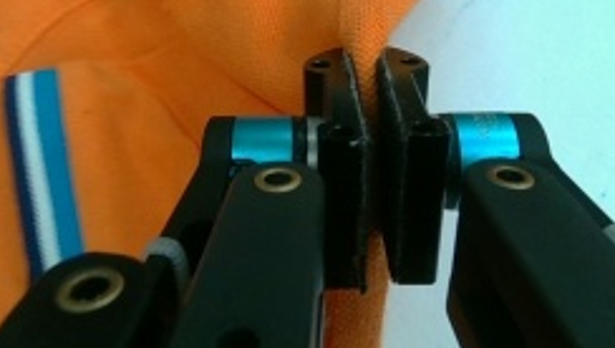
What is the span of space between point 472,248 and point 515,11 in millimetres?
154

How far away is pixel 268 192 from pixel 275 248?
0.038ft

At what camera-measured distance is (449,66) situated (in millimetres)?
190

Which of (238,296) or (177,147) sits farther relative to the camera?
(177,147)

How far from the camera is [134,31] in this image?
18.8 centimetres

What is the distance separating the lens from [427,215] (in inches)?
3.52

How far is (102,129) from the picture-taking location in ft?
0.539

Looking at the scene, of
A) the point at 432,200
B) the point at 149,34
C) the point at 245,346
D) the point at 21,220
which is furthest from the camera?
the point at 149,34

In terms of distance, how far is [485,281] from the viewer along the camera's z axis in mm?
74

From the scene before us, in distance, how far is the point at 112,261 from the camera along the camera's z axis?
0.212ft

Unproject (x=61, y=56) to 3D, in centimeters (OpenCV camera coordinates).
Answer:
(-8.2, -3.9, 18.0)

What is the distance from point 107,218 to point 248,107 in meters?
0.050

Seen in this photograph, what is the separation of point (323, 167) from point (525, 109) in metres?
0.123

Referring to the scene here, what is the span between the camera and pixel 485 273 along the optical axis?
74mm

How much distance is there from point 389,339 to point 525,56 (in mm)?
110

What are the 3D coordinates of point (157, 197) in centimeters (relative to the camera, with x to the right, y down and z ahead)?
(-4.3, 0.7, 15.8)

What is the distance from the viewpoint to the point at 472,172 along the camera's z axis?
7.8 cm

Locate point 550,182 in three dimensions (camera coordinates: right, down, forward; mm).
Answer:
(33, 1, 74)

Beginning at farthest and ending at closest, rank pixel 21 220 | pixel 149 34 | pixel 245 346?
pixel 149 34
pixel 21 220
pixel 245 346

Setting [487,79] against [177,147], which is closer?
[177,147]

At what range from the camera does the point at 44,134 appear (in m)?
0.164
